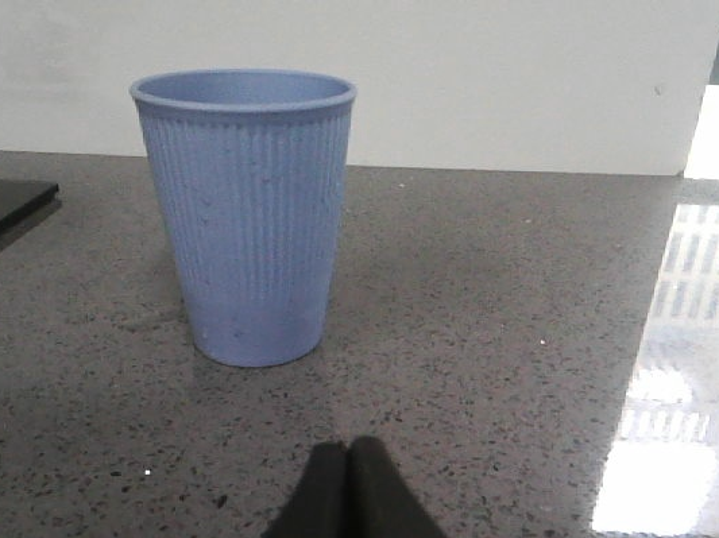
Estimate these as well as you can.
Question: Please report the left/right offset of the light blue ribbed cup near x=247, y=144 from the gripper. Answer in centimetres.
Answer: Left: 3.3 centimeters

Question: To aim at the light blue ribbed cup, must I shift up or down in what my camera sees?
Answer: Up

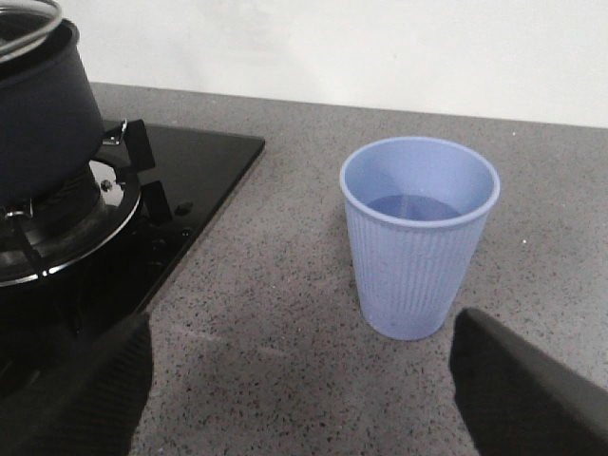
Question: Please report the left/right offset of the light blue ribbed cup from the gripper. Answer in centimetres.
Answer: Right: 5.3 centimeters

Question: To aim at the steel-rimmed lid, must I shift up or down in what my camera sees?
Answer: Up

